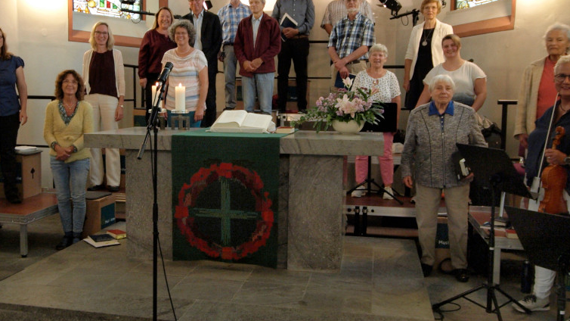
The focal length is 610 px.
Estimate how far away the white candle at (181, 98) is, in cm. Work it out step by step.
Opposite edges: (181, 83), (180, 113)
True size ≈ 23.1 cm
Size in pixels = √((181 − 180)² + (113 − 83)²) = 30 px
Distance from the camera = focal length × true size / size in pixels = 610 × 23.1 / 30 = 469.7 cm
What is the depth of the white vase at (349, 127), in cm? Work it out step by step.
Opposite edges: (332, 125), (363, 125)
True size ≈ 24.2 cm
Size in pixels = 363 − 332 = 31 px
Distance from the camera = focal length × true size / size in pixels = 610 × 24.2 / 31 = 476.2 cm
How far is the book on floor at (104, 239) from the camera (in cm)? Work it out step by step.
Opposite edges: (83, 239), (120, 243)
True size ≈ 32.1 cm
Size in pixels = √((120 − 83)² + (243 − 239)²) = 37 px
Distance from the camera = focal length × true size / size in pixels = 610 × 32.1 / 37 = 529.2 cm
